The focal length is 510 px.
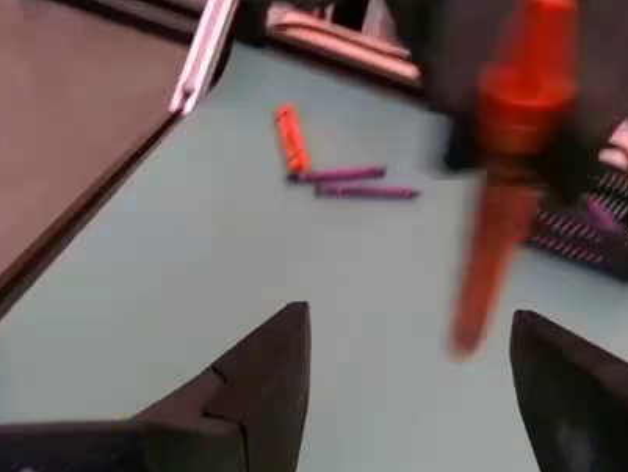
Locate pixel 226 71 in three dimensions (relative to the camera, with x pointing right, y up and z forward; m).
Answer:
(-0.086, 0.164, 0.522)

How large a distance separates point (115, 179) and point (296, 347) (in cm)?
32.5

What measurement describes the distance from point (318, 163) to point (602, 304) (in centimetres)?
25.8

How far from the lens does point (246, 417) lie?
0.06 meters

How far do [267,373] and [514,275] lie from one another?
0.35 meters

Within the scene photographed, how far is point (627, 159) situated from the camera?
515mm

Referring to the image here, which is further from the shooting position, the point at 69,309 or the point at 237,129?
the point at 237,129

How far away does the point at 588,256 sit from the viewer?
0.41 meters

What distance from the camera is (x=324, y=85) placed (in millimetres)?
547

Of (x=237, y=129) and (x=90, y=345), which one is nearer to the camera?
(x=90, y=345)

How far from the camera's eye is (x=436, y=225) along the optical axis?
0.41m

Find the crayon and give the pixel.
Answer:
[503, 181]

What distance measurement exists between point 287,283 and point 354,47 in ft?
1.18

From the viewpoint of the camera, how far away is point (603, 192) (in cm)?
45.9

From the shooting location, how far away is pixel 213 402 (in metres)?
0.06

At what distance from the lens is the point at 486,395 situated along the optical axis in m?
0.30

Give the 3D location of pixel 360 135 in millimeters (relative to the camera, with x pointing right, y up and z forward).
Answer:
(46, 96, 487)
